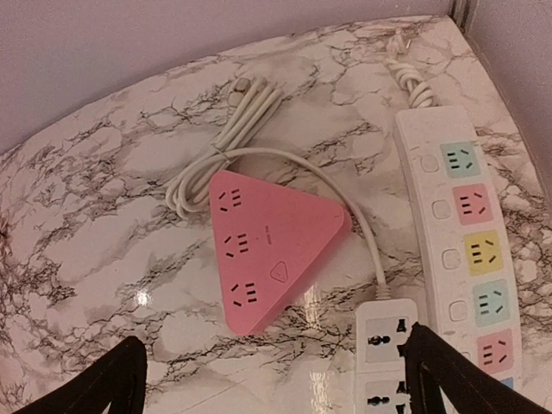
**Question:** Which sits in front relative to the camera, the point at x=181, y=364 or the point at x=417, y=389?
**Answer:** The point at x=417, y=389.

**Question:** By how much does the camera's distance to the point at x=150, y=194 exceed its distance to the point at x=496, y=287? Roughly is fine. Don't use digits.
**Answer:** Fifteen centimetres.

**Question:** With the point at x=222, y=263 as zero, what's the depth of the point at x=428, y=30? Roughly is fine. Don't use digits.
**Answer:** Seven centimetres.

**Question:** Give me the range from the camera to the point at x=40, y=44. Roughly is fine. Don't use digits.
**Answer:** Thirty-one centimetres.

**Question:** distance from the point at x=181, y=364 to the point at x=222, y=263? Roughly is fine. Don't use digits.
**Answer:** Twelve centimetres.

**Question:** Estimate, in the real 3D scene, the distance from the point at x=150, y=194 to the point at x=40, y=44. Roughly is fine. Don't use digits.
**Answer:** Thirty-one centimetres.

